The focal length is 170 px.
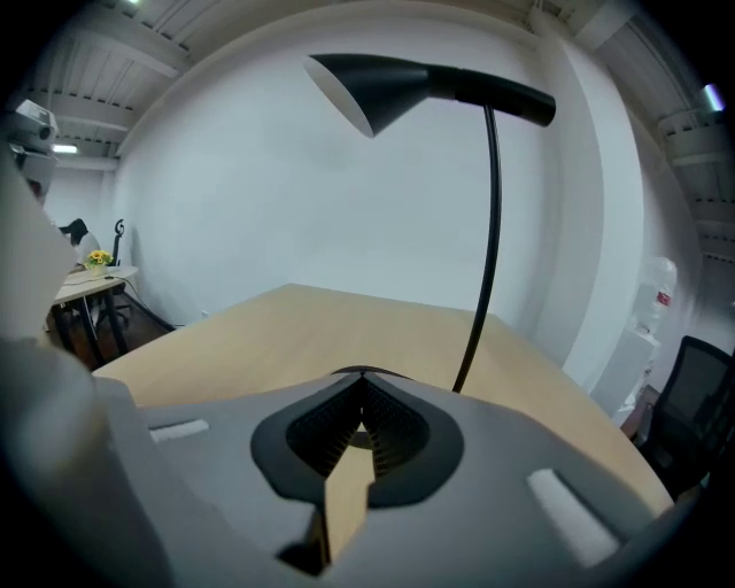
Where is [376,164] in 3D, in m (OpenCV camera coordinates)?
(0.031, -0.464, 0.562)

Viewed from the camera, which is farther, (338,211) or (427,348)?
(338,211)

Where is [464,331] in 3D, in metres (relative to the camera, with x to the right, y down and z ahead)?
(0.274, 0.118, 0.446)

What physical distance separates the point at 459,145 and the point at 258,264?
0.995 metres

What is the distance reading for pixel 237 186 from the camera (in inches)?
26.02

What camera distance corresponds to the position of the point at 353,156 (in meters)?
0.565

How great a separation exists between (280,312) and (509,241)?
0.831 metres

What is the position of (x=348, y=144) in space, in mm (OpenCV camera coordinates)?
(-74, -565, 554)

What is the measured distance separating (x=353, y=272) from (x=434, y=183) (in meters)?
0.457

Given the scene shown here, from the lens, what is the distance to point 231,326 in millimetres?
341

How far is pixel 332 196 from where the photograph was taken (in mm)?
616

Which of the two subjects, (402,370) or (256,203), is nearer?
(402,370)

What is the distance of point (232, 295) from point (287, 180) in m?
0.675

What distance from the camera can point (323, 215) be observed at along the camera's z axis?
0.640 meters

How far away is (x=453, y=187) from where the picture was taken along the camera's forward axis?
1.772 feet

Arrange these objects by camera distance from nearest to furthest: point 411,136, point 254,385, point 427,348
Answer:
point 254,385
point 427,348
point 411,136

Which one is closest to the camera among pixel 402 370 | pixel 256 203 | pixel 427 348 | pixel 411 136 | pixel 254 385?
pixel 254 385

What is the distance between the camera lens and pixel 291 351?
297 mm

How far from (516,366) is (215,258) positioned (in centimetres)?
132.6

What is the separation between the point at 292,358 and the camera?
0.921ft

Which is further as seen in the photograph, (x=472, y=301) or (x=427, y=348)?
(x=472, y=301)

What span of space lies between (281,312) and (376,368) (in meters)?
0.318

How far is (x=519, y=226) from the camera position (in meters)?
0.524
